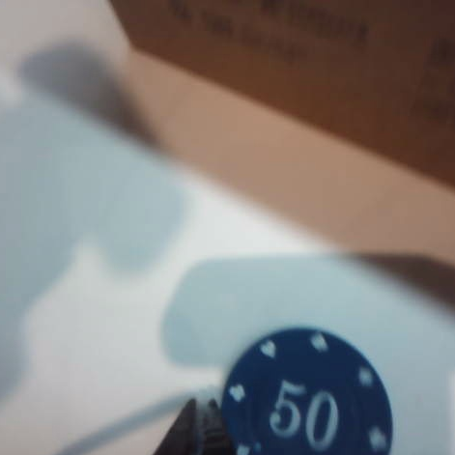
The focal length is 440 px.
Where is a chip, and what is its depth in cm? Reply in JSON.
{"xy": [305, 400], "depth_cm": 10.0}
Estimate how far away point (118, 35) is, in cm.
14.6
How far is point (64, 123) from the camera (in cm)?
13.9
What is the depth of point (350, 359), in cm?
10.2
